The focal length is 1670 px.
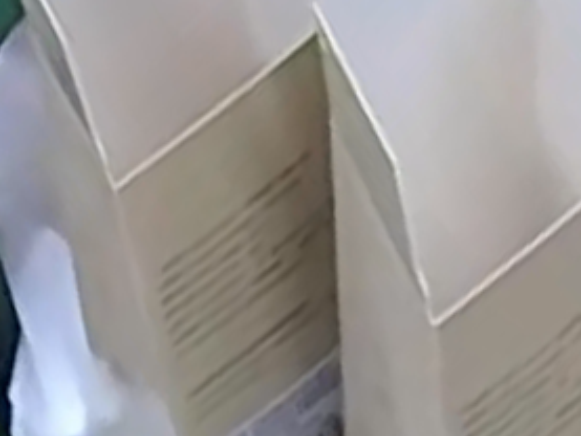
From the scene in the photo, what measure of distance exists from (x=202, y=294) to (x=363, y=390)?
2.14 inches

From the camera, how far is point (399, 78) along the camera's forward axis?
333 millimetres

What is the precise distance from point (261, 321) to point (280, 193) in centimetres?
2.9

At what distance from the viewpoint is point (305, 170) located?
34.3 centimetres

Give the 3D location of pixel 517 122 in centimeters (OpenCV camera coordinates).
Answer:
(4.9, -2.0, 35.7)

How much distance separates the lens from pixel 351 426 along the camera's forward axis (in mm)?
376

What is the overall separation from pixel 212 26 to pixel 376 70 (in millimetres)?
73

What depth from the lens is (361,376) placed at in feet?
1.209

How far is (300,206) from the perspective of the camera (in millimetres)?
347

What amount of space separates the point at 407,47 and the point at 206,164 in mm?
46

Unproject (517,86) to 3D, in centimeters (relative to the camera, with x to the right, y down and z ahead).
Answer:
(4.8, -2.8, 35.3)

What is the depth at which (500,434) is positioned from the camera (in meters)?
0.300

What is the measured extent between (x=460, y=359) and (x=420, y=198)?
7.7cm

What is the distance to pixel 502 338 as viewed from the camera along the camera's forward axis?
0.943 feet

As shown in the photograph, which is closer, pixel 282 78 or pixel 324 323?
pixel 282 78

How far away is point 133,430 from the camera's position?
446 millimetres

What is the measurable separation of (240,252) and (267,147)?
2.3cm

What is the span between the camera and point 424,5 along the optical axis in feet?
1.074

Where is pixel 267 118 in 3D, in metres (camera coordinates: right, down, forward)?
(-0.004, -0.020, 0.330)
